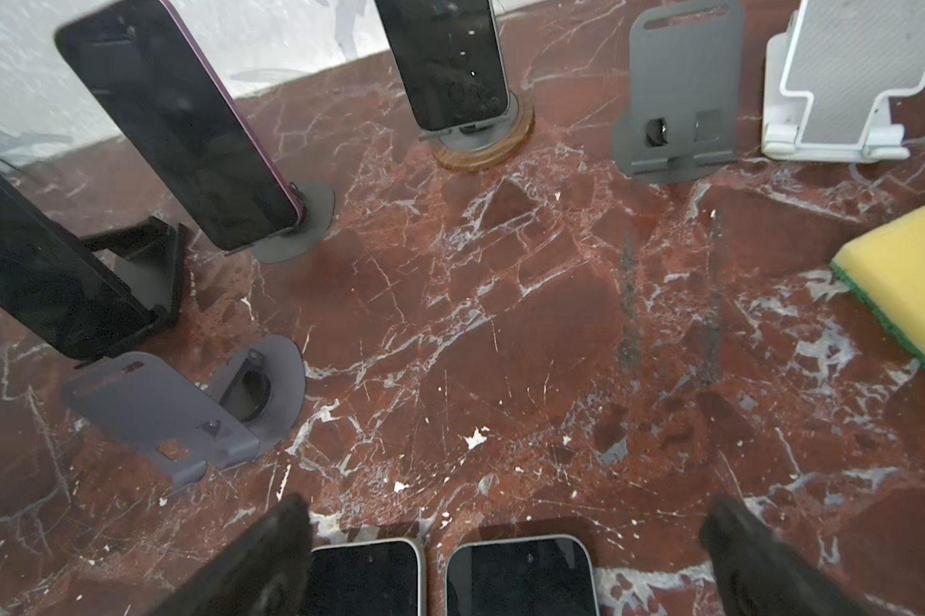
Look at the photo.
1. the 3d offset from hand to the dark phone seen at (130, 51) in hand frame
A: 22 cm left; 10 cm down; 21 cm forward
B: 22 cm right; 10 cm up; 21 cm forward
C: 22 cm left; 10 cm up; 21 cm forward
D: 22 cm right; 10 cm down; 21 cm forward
C
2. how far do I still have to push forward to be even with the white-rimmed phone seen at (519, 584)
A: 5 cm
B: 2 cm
A
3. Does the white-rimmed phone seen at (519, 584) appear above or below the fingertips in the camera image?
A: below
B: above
A
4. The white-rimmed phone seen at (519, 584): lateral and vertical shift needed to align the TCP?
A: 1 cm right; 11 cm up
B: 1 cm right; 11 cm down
B
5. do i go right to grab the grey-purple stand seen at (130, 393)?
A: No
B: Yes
A
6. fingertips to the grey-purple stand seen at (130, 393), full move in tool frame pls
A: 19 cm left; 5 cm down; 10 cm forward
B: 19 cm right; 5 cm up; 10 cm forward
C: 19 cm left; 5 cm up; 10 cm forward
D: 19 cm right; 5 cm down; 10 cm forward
A
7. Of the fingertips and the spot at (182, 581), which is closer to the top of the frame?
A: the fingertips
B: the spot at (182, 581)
A
